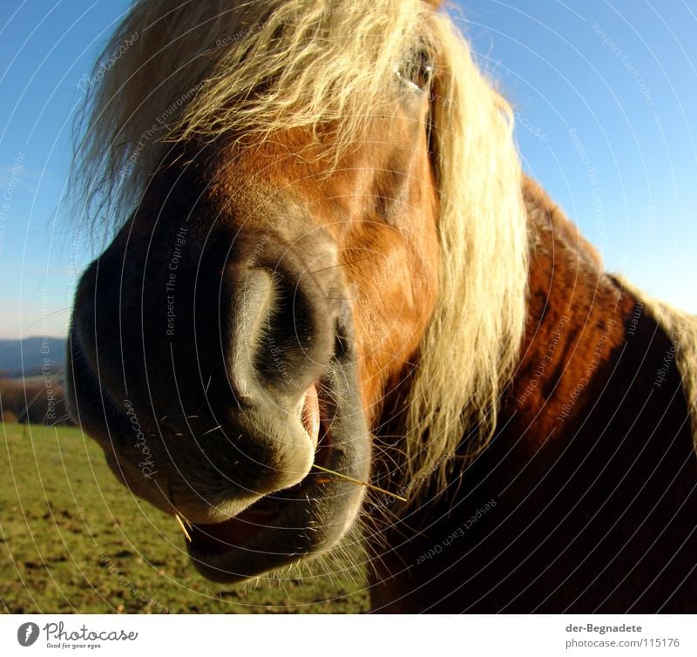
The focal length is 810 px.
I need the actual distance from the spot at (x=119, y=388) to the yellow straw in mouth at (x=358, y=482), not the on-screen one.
roughly 4.4 inches
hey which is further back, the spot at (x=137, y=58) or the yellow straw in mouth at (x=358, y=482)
the spot at (x=137, y=58)
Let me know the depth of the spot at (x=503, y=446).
roughly 17.7 inches
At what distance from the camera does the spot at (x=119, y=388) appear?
roughly 12.8 inches
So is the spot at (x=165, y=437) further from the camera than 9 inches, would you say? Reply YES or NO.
YES
